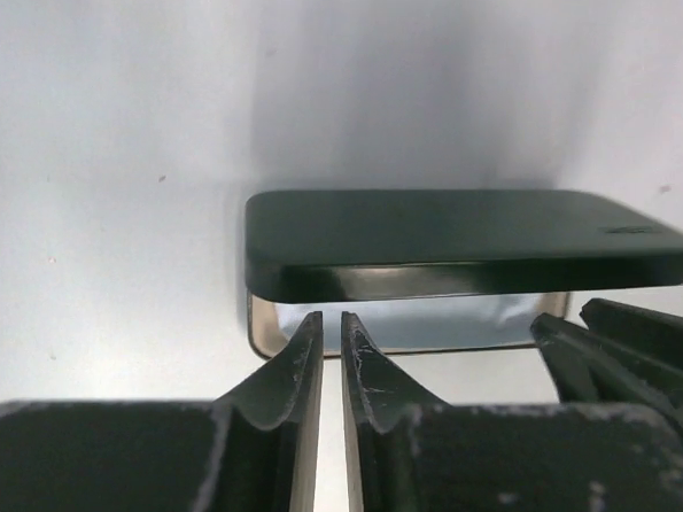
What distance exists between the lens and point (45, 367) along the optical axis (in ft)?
0.675

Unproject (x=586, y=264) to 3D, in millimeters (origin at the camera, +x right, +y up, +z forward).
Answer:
(80, -3, 148)

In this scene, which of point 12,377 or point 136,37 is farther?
point 12,377

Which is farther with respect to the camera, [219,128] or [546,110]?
[546,110]

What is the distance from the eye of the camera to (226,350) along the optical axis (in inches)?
8.64

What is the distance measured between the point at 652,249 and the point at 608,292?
0.108 metres

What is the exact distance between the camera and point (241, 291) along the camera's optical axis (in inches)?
8.36

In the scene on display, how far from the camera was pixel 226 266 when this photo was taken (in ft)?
0.683

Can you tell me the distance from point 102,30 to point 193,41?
0.113 feet

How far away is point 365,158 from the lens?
0.206 meters

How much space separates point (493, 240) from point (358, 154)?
0.264ft

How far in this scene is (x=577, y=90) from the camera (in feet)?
0.710

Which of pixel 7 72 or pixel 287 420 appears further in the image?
pixel 7 72

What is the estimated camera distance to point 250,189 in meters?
0.201

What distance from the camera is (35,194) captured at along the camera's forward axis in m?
0.185

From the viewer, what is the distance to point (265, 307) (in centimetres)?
21.0

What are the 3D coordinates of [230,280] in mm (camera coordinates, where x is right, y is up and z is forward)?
(-52, -12, 210)

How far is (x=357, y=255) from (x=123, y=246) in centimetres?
12.0

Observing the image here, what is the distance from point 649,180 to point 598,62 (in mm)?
70

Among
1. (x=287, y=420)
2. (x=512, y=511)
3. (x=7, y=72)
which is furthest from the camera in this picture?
(x=7, y=72)

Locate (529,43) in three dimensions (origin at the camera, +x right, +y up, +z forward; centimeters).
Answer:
(8.6, 9.8, 20.6)

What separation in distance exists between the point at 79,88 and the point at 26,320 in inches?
4.15

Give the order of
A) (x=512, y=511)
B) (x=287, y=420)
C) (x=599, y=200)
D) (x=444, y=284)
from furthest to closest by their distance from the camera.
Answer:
(x=599, y=200) → (x=444, y=284) → (x=287, y=420) → (x=512, y=511)
